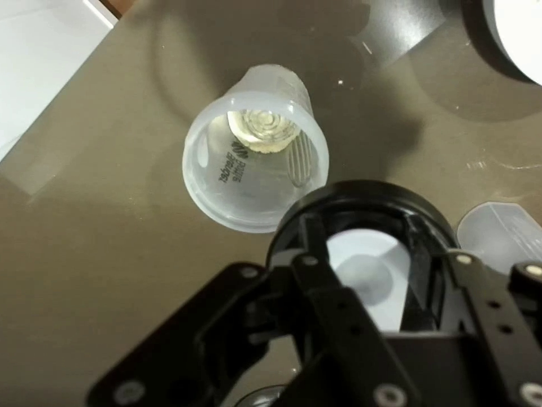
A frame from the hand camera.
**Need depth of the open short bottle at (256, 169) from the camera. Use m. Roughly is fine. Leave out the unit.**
0.34

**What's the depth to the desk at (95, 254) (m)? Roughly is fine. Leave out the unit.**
0.47

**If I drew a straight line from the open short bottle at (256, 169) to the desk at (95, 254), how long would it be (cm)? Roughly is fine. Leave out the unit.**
24

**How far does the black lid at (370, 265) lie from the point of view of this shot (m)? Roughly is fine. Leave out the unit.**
0.16

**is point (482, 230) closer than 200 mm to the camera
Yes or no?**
No

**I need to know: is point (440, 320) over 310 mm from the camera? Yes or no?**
No

